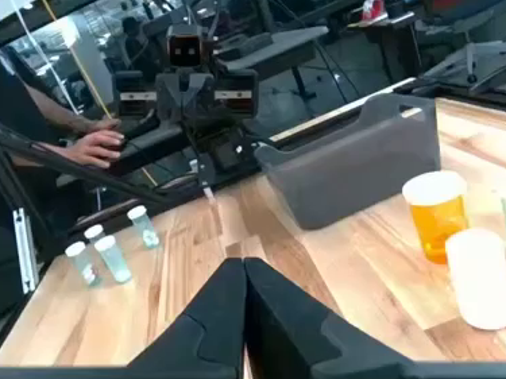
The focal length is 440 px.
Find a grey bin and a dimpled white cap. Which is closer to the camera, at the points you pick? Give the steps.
Grey bin: pixel (333, 177), depth ≈ 46.8 cm
Dimpled white cap: pixel (138, 211), depth ≈ 69.2 cm
Compare the depths: 46.8 < 69.2
Answer: grey bin
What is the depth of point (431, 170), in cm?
48.5
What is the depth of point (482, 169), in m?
0.46
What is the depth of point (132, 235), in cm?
71.7
